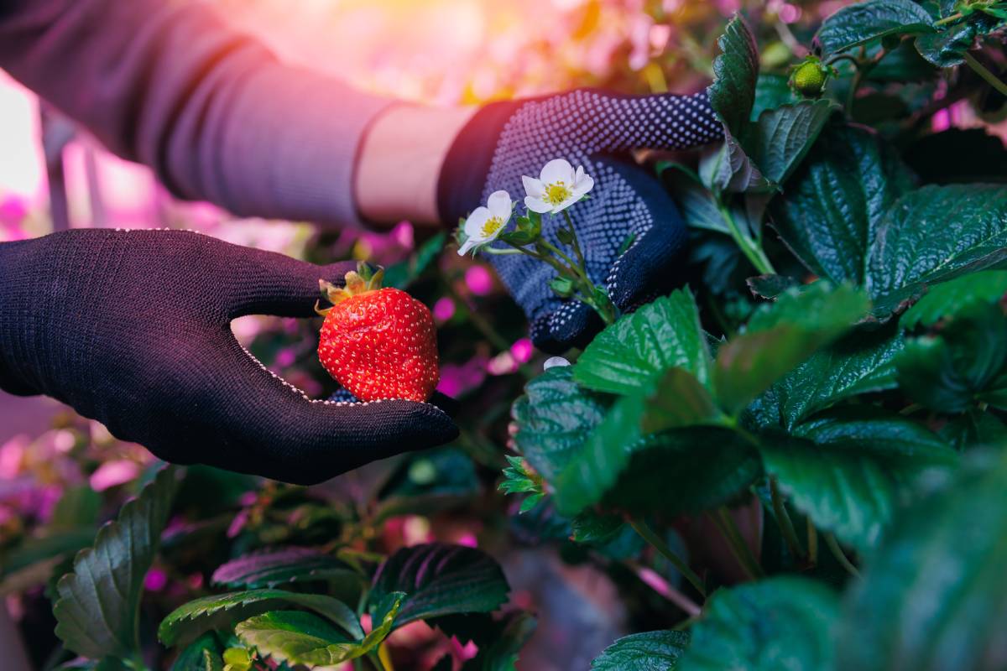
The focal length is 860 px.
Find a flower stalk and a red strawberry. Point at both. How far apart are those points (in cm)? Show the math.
Flower stalk: pixel (529, 233), depth ≈ 26.1 cm
Red strawberry: pixel (378, 339), depth ≈ 28.7 cm
Difference in the image plane ≈ 5.9 cm
Depth difference = 28.7 − 26.1 = 2.6 cm
Straight-line distance = √(difference in the image plane² + depth difference²) = √(5.9² + 2.6²) = 6.4 cm
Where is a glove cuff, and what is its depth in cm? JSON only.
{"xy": [470, 162], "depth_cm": 39.2}
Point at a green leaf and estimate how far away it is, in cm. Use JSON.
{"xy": [243, 610], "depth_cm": 28.3}
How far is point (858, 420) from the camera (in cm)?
22.8
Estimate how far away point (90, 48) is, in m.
0.542
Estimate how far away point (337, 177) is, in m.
0.509
